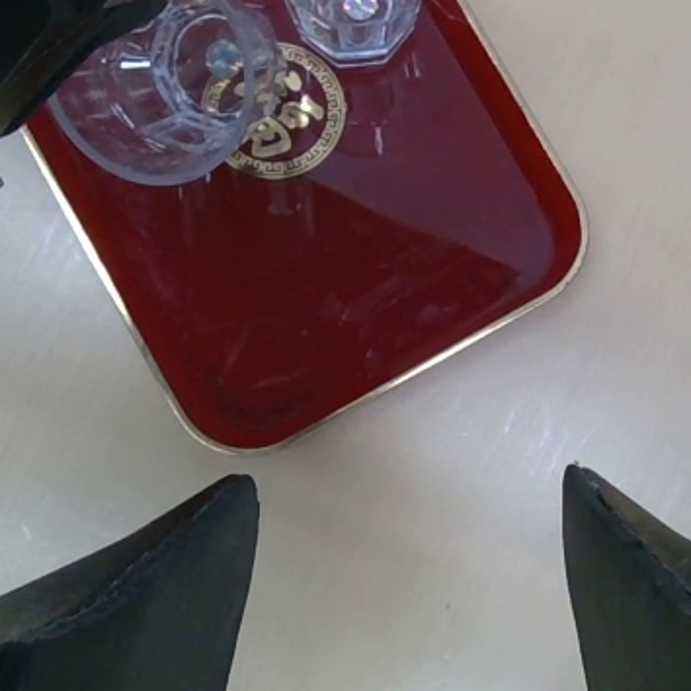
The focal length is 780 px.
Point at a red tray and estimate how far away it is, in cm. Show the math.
Position in the image: (367, 239)
Opposite edges: (98, 271), (488, 52)
Span in pixels = sqrt((488 - 98)^2 + (271 - 52)^2) = 447 px
Actual span: about 16.7 cm
Distance from the camera = focal length * actual span / span in pixels = 780 * 16.7 / 447 = 29.1 cm
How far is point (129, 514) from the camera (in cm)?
28.9
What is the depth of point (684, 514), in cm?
29.9
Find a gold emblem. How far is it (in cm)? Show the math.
Position in the image: (289, 141)
Opposite edges: (271, 178), (324, 60)
Span in pixels = sqrt((324 - 271)^2 + (178 - 60)^2) = 129 px
Actual span: about 5.2 cm
Distance from the camera = focal length * actual span / span in pixels = 780 * 5.2 / 129 = 31.4 cm
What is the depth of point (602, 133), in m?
0.309
